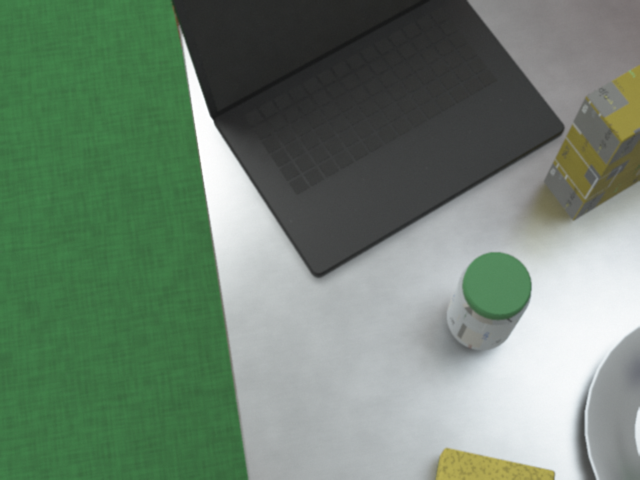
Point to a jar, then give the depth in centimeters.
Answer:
(489, 300), 100.1 centimeters

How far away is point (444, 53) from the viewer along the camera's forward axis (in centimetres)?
121.4

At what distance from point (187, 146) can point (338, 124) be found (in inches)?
35.62

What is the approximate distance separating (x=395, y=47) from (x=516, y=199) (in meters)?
0.222

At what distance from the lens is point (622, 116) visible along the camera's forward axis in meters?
0.980

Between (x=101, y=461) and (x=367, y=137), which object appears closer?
(x=367, y=137)

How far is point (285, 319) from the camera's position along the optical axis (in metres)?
1.118

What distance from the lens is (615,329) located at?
111.6cm

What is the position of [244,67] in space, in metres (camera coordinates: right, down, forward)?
(-0.081, -0.184, 1.150)

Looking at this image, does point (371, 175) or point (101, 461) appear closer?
point (371, 175)

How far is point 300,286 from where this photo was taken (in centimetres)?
113.0

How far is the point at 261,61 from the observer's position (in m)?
1.158

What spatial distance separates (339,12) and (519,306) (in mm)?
388

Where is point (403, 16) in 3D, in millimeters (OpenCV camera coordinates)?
(96, -256, 1232)

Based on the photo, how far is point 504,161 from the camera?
116.9 cm

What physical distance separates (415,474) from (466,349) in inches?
5.47

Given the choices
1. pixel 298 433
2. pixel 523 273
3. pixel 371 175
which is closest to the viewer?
pixel 523 273

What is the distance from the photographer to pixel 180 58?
211.0cm
